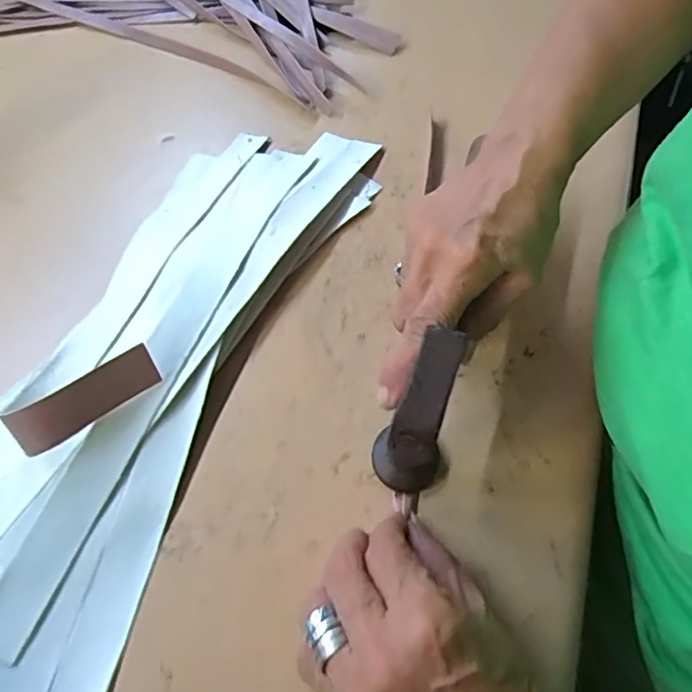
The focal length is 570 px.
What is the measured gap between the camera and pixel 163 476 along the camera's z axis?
304mm

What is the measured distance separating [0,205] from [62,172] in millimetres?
45

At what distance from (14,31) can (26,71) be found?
0.177 ft

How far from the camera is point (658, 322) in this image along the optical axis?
23.2 centimetres

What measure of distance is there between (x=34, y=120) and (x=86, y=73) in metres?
0.060

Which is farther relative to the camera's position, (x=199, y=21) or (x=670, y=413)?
(x=199, y=21)

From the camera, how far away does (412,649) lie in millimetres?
212

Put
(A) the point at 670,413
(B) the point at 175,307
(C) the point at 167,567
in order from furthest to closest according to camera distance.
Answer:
(B) the point at 175,307 → (C) the point at 167,567 → (A) the point at 670,413

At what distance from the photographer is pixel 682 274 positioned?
23.0 centimetres

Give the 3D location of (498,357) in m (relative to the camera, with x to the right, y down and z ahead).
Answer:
(0.088, 0.005, 0.323)

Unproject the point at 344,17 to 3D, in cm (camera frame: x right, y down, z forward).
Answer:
(-0.2, -29.4, 46.8)

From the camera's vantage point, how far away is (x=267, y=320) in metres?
0.340

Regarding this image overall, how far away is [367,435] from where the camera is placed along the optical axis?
0.309m

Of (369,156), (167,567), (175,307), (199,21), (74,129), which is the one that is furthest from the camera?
(199,21)

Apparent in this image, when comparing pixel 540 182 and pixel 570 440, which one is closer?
pixel 540 182

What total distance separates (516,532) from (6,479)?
245mm

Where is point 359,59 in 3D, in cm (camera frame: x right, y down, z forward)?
(1.1, -24.3, 44.7)

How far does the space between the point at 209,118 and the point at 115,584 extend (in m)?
0.318

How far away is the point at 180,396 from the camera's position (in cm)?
31.4

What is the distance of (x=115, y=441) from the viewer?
0.301 meters

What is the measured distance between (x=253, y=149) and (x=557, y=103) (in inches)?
9.00

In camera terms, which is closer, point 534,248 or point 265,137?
point 534,248

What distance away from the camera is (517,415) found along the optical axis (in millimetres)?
308
